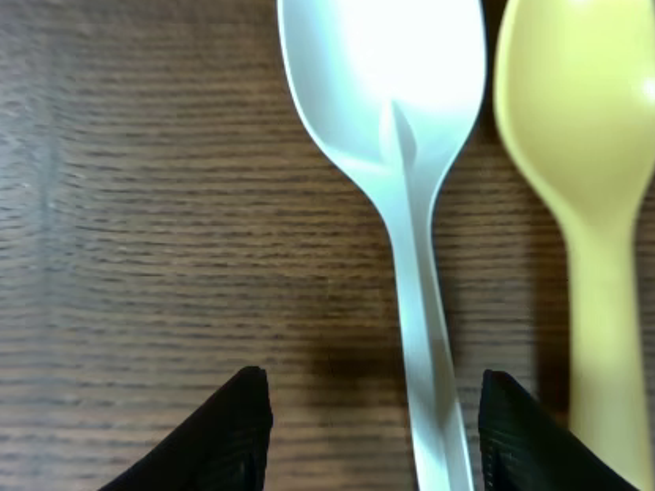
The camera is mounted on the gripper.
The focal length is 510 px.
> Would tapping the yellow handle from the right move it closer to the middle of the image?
Yes
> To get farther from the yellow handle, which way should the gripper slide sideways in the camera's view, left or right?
Left
